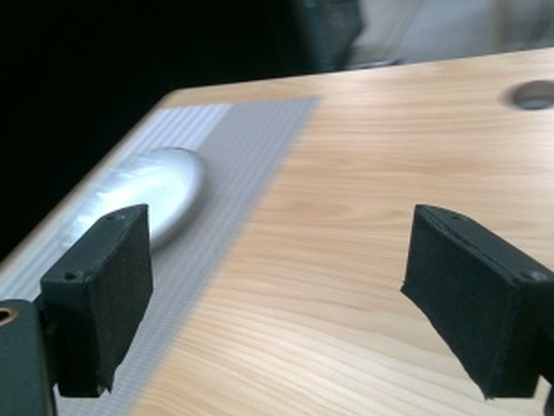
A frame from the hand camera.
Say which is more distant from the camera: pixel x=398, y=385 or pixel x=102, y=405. pixel x=102, y=405
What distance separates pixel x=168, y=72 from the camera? 119.4 cm
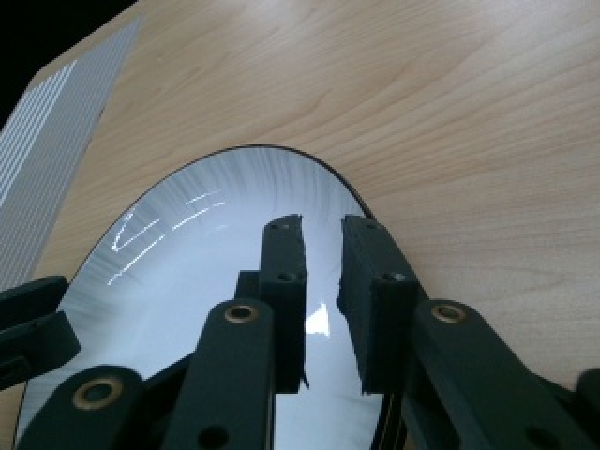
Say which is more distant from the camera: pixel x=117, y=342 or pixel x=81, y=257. pixel x=81, y=257
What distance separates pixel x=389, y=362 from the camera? 7.8 cm
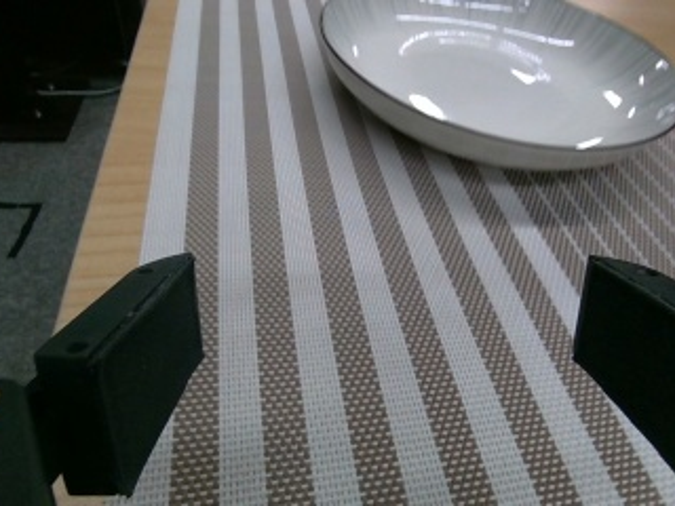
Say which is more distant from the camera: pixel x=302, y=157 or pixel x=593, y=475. pixel x=302, y=157
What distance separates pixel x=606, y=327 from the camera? 8.2 cm
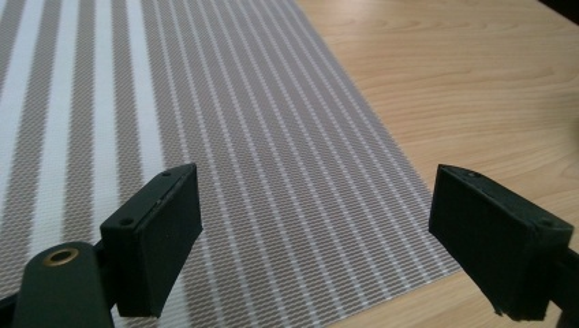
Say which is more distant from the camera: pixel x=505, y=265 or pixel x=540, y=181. pixel x=540, y=181
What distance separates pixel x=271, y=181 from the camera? 16.7 cm
